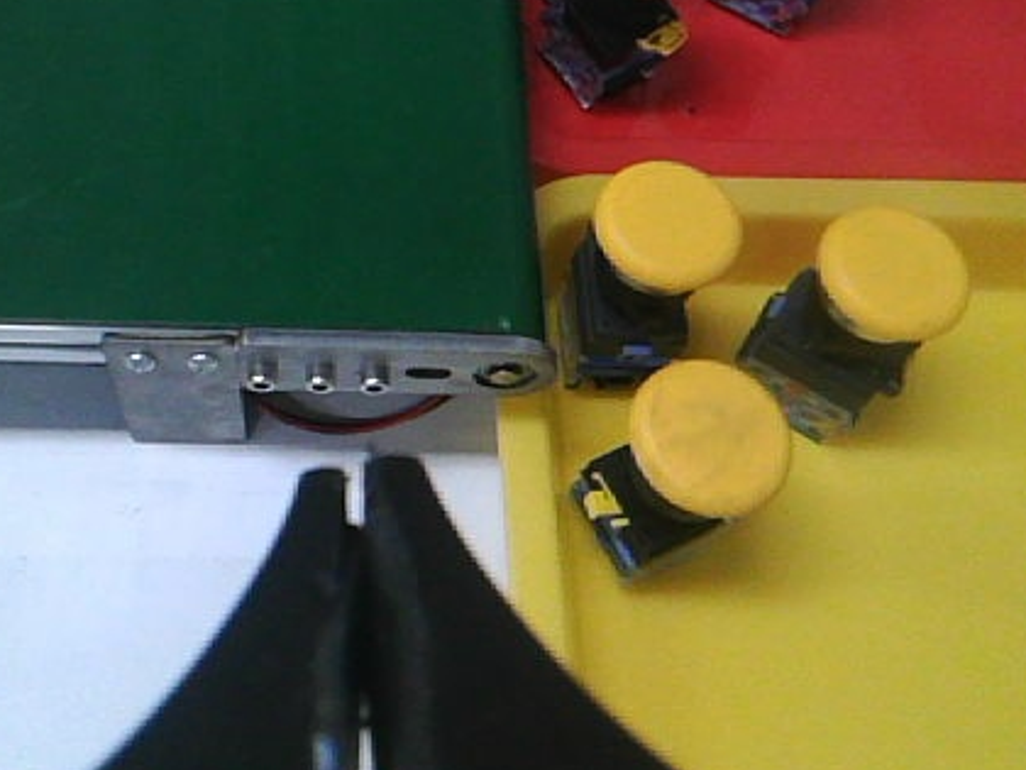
(1) Someone wants to drag the yellow cap located at (892, 275) to the yellow button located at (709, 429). Do they drag it right or left in the picture?
Solution: left
(2) Could you check if the yellow tray located at (900, 653) is to the left or right of the yellow button in this image?
Solution: right
(3) is the yellow button less than 6 cm across
Solution: yes
(4) From the camera's view, to reach the yellow button, which way must the red tray located at (971, 47) travel horizontally?
Solution: left
